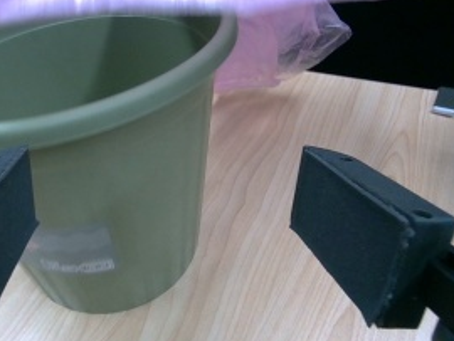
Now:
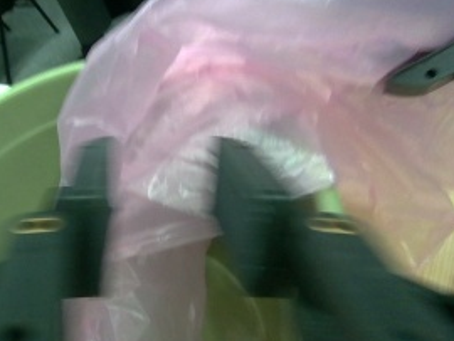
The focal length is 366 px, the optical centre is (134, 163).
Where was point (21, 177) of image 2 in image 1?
[27, 58]
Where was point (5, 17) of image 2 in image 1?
hidden
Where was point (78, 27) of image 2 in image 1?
hidden
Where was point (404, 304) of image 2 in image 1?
on the gripper
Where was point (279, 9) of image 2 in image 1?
out of view
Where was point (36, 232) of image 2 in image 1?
on the gripper
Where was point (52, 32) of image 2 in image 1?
hidden
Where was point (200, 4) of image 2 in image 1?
out of view
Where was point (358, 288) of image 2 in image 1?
on the gripper
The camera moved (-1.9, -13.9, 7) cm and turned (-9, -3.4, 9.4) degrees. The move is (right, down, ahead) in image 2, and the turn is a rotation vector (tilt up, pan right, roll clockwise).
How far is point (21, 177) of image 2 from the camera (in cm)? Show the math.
In image 1: (27, 58)
Lens distortion: small
With the camera's turn undone = (27, 58) rotated by (9, 3.4, -9.4) degrees = (24, 13)
Parallax in y = 13 - 177 = -164 px
Pixels from centre = 13 - 163 = -150 px
Depth = (focal length × move down - pixels from centre × move ahead) / parallax = (366 × (-13.9) - (-150) × 7) / (-164) = (-5087.4 - (-1050)) / (-164) = -4037.4 / (-164) = 24.6 cm
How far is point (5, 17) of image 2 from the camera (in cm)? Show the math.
In image 1: hidden, so can't triangulate
Estimated depth ≈ 229.0 cm
